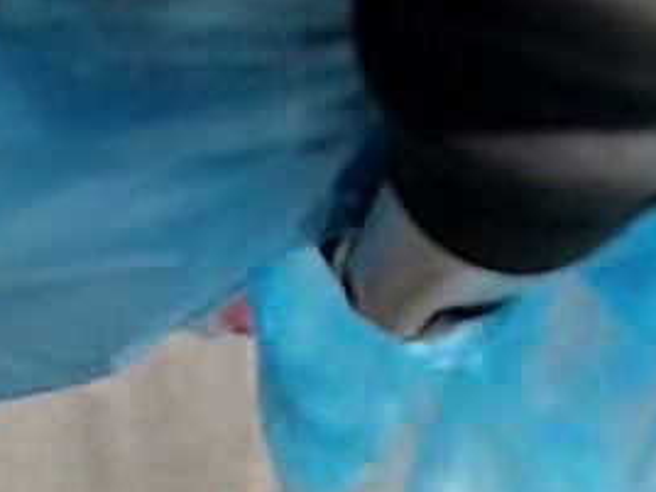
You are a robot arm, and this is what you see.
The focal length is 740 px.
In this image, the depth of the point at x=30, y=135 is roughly 8.6 cm.
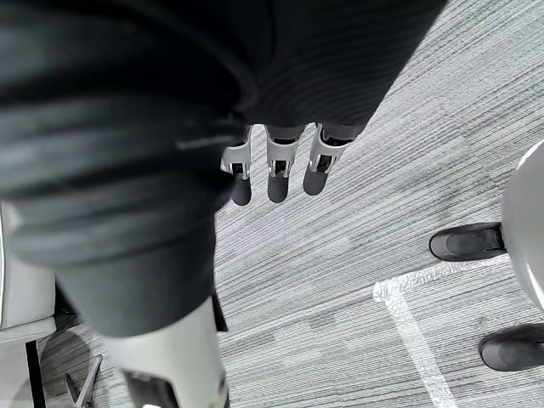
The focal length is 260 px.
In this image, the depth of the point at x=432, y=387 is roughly 50.8 cm.
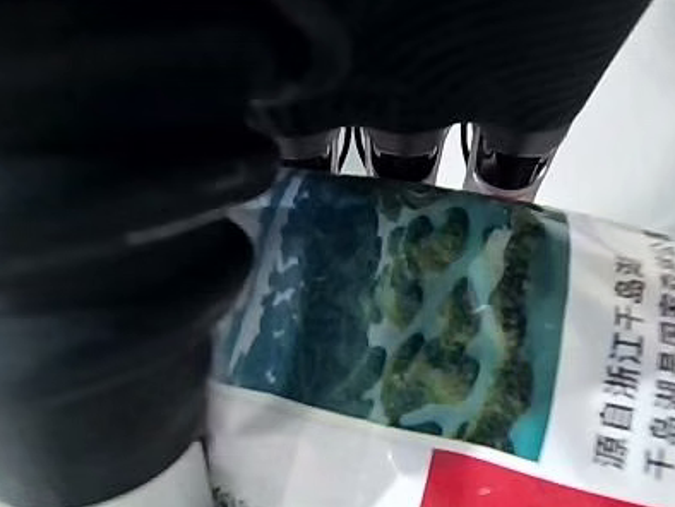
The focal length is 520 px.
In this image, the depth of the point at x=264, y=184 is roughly 6.2 cm.
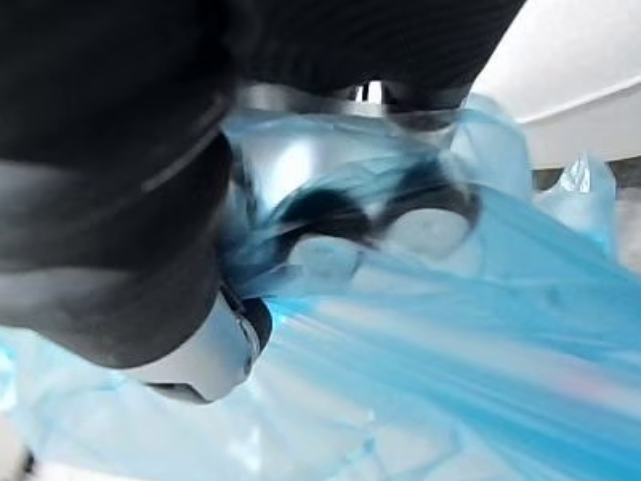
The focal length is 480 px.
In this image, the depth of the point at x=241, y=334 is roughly 10.7 cm.
